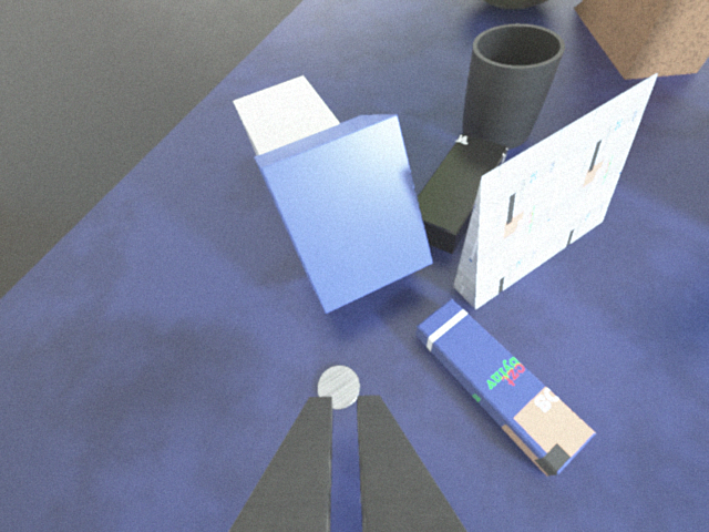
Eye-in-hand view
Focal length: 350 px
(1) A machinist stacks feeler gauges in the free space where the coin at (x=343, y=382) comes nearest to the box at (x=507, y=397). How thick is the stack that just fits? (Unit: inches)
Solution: 1.4 in
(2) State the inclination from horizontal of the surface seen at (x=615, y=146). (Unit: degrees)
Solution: 78 deg
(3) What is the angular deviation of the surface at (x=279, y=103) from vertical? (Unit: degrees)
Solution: 90 deg
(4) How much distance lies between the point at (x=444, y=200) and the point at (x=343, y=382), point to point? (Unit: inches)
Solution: 4.5 in
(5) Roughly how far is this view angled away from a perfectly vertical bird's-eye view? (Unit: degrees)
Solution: 33 deg
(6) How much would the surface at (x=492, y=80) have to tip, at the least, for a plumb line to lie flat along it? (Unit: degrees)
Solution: 0 deg
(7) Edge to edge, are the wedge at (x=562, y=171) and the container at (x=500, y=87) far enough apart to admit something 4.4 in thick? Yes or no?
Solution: no
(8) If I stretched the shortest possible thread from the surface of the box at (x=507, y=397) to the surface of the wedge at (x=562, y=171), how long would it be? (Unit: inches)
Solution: 0.4 in
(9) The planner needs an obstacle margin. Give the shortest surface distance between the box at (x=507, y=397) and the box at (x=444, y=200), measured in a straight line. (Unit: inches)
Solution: 1.4 in
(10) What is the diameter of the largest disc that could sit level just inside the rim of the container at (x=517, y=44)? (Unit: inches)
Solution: 1.8 in
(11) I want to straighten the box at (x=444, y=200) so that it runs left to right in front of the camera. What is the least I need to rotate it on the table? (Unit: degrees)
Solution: 57 deg
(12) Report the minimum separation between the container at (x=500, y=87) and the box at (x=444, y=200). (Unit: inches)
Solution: 0.5 in
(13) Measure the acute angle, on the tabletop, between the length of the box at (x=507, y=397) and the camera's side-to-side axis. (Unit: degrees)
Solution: 53 deg
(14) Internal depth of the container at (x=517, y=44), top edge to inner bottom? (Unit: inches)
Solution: 2.0 in
